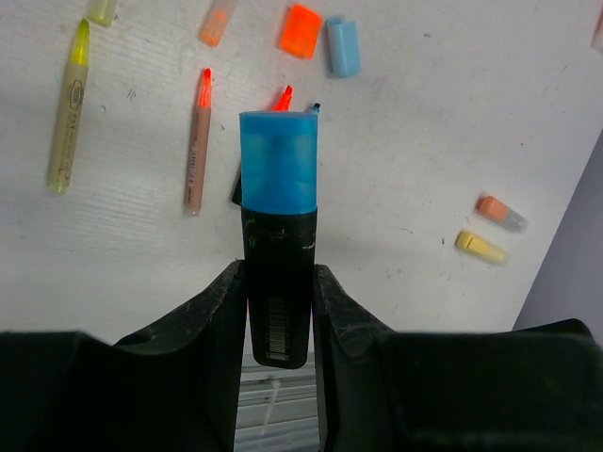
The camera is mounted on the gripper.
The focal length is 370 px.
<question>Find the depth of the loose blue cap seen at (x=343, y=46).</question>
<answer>11.3 in</answer>
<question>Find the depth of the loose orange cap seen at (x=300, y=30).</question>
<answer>10.8 in</answer>
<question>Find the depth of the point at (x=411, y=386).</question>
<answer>1.2 in</answer>
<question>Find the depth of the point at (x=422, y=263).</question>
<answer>17.7 in</answer>
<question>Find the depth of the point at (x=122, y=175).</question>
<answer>10.1 in</answer>
